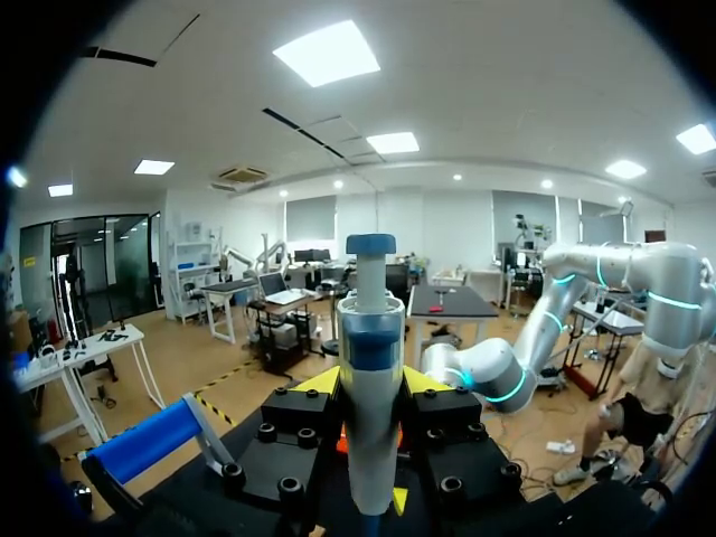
Along the camera's viewing axis, the spot at (536,160) is 8 ft out.
Measured point to point, the spot at (559,233) and the blue plunger cap at (371,244) are 19 ft apart.
From the viewpoint of this photo, the spot at (489,220) is 15 ft away.
By my estimate, the spot at (550,407) is 4 ft from the camera.
The Euclidean distance from the spot at (489,220) to the spot at (536,160) measures 7 ft.
Of the two, the blue plunger cap at (371,244) and the spot at (491,378), the farther is the spot at (491,378).
